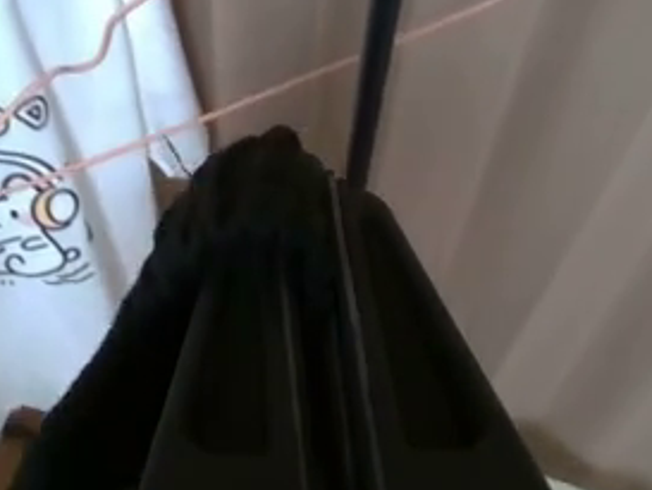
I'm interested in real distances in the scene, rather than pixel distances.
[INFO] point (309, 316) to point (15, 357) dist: 94.7 centimetres
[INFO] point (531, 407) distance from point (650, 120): 55.8 centimetres
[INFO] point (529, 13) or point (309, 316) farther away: point (529, 13)
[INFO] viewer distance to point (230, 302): 10.9 centimetres
